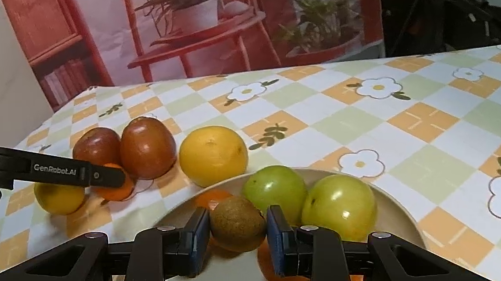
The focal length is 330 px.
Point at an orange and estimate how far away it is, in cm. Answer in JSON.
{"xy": [124, 191], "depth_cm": 31.2}
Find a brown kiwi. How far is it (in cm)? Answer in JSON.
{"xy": [237, 225], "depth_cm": 13.5}
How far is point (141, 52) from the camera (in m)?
0.95
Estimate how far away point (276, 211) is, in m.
0.13
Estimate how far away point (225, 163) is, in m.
0.27
